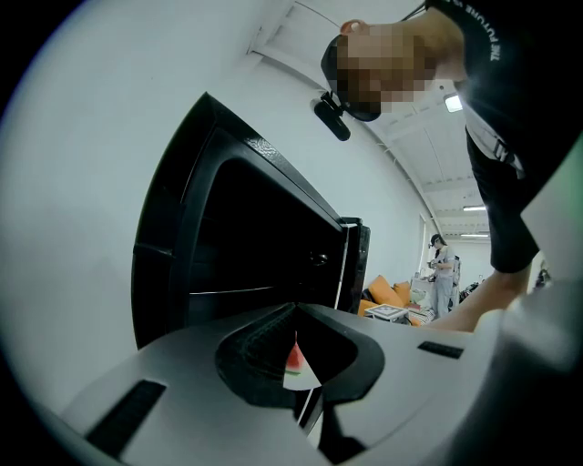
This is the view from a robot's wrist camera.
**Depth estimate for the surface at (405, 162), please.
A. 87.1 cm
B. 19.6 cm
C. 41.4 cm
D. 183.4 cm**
D

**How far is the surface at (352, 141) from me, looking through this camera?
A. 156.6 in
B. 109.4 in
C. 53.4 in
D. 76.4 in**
C

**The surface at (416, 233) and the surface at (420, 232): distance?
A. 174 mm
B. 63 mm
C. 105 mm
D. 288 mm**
A

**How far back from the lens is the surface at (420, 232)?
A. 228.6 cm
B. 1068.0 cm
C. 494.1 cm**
A

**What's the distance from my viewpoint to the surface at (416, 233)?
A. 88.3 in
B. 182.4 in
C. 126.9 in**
A

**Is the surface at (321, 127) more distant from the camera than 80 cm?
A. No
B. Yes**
B

